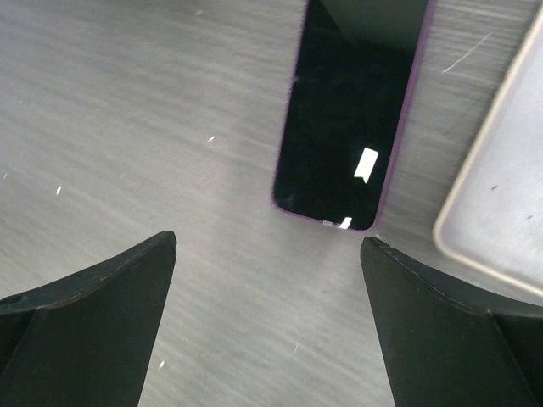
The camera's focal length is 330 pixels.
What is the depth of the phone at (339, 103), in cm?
20.2
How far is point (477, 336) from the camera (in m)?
0.065
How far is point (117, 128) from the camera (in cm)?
27.5
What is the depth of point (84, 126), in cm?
28.9
